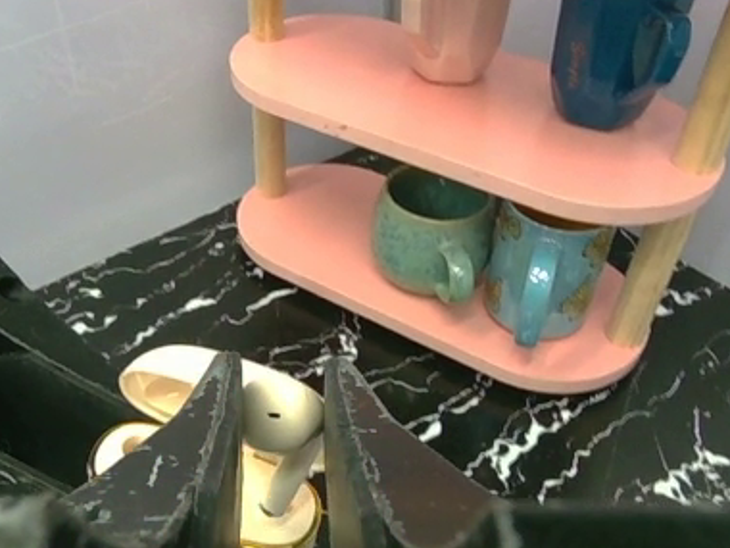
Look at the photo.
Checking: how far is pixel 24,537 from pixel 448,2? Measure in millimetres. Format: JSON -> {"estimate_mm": 552}
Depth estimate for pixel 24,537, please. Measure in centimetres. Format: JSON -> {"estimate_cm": 3.3}
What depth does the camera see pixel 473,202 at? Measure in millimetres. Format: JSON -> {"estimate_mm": 657}
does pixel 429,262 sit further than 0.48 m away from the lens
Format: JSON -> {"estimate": true}
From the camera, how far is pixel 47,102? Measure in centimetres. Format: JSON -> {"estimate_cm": 64.5}
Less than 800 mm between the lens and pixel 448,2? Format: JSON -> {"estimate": true}
